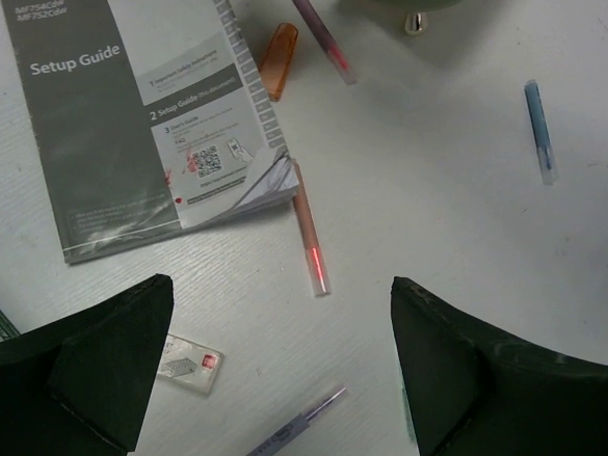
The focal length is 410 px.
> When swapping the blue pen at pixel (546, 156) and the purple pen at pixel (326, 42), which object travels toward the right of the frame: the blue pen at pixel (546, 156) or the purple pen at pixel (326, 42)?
the purple pen
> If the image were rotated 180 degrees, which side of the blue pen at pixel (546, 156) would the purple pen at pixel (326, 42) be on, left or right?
right
